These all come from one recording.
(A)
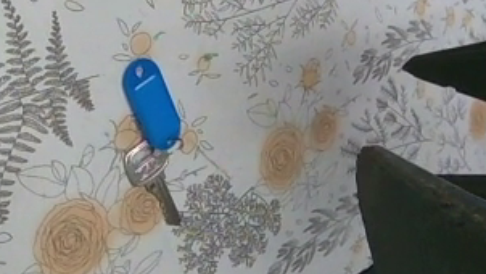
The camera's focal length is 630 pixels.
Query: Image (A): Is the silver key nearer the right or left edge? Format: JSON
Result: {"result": "left"}
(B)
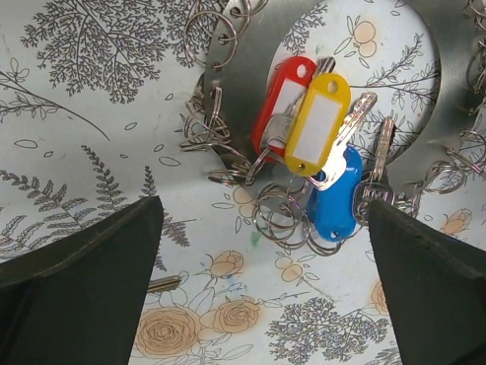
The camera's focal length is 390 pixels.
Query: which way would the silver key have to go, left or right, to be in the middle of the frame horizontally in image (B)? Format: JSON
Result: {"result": "left"}
